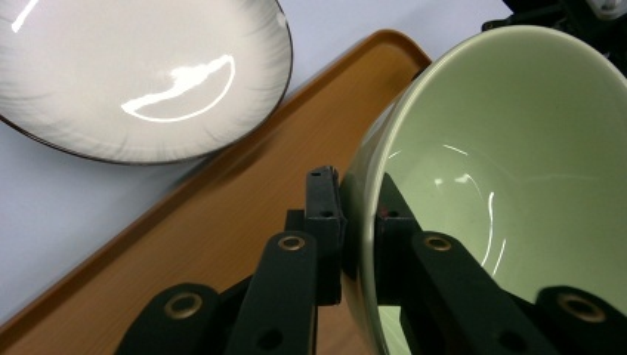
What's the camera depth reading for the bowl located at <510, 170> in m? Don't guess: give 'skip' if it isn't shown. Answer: 0.184 meters
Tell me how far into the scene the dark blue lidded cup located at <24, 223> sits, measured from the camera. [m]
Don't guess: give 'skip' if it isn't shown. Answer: skip
